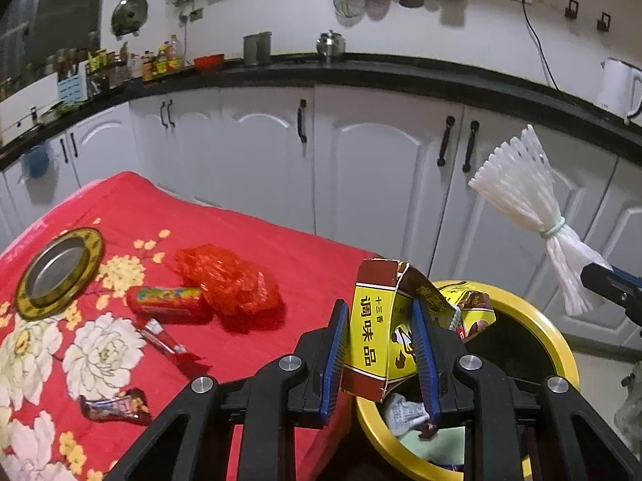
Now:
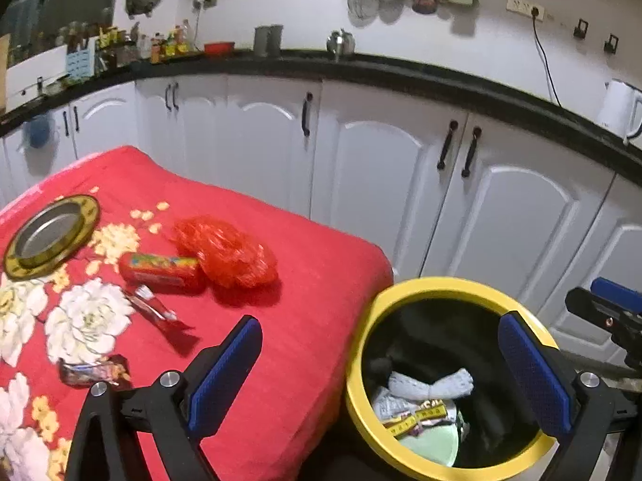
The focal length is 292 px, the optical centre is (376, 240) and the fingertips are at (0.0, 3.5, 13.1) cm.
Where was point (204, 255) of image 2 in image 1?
[207, 287]
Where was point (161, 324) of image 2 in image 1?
[172, 357]
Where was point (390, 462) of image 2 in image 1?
[400, 469]
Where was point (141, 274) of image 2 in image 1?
[148, 308]
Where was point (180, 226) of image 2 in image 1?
[182, 257]
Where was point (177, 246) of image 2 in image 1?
[180, 276]
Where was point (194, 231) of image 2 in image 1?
[195, 262]
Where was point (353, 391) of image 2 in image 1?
[362, 404]
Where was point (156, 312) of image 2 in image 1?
[166, 346]
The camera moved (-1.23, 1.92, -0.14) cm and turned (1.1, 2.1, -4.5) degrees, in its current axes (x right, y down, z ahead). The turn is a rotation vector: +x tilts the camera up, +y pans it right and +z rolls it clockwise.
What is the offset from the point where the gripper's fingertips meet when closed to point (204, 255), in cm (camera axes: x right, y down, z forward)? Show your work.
In image 1: (207, 287)
Lens distortion: too large to triangulate
Estimated depth ≈ 20.1 cm
Right of the camera ≈ -13.5 cm
Down from the camera ≈ 1.2 cm
From the fingertips = (right, down, depth) - fingertips = (-13.5, 1.2, 20.1) - (0.0, 3.5, 13.1) = (-13.5, -2.3, 7.0) cm
Is that point where the fingertips would close? no
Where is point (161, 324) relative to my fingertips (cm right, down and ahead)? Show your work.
In image 1: (172, 357)
Lens distortion: too large to triangulate
Estimated depth ≈ 17.0 cm
Right of the camera ≈ -16.3 cm
Down from the camera ≈ 6.4 cm
From the fingertips = (right, down, depth) - fingertips = (-16.3, 6.4, 17.0) - (0.0, 3.5, 13.1) = (-16.3, 2.9, 3.9) cm
Is that point where the fingertips would close? no
